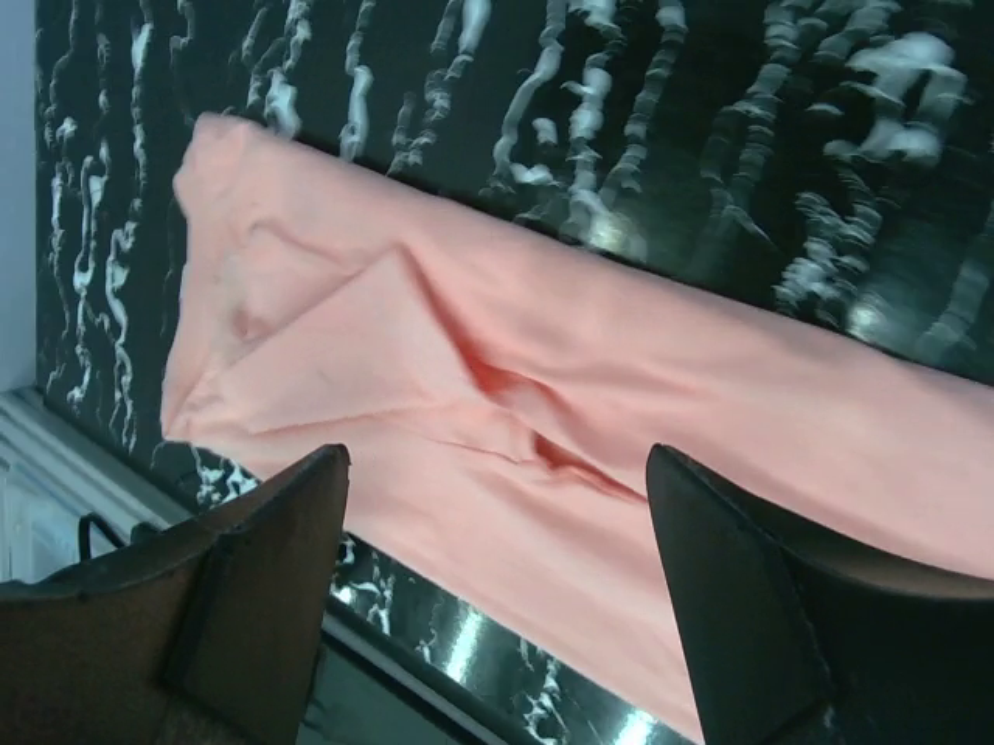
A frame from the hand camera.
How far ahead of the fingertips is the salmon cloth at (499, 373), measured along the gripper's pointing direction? 11.2 cm forward.
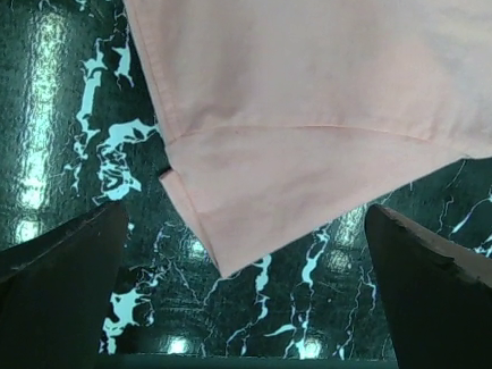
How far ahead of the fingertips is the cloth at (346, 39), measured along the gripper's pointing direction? 14.2 cm forward.
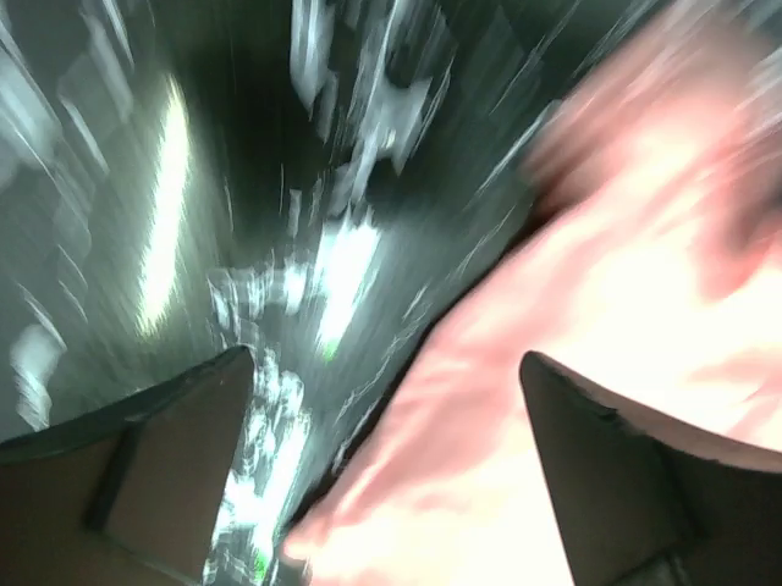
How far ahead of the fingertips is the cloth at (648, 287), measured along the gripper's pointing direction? 5.1 cm forward.
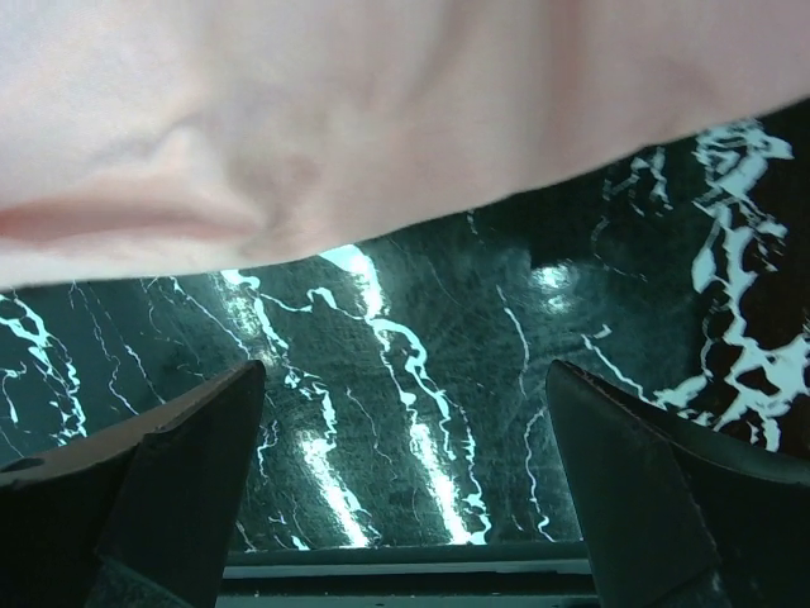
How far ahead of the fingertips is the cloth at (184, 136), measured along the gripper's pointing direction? 7.8 cm forward.
